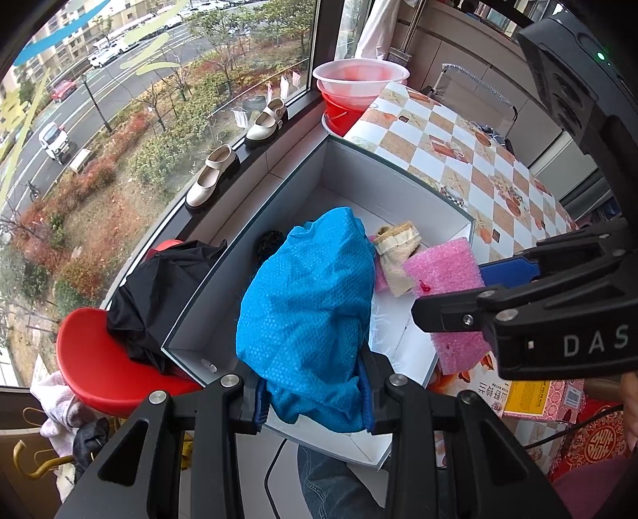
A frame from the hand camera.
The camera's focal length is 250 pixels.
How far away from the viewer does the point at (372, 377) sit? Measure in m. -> Roughly 0.08 metres.
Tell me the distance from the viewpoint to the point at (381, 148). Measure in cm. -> Maybe 39 centimetres.
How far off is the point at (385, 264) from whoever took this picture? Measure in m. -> The point at (385, 264) sits about 0.27 metres away.
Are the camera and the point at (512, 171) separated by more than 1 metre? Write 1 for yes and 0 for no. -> 0
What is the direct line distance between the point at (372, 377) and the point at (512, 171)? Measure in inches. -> Around 27 inches.
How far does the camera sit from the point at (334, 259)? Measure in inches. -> About 4 inches.
